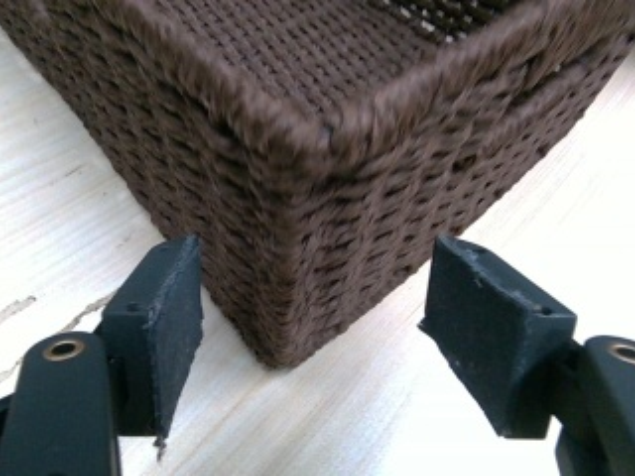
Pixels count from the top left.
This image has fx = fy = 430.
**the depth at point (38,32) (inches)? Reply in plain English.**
Looks like 7.9in.

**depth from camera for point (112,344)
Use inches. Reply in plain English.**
I'd say 2.5in.

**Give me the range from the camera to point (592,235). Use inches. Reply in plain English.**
About 9.5in.

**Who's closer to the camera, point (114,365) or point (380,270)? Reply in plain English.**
It looks like point (114,365) is nearer.

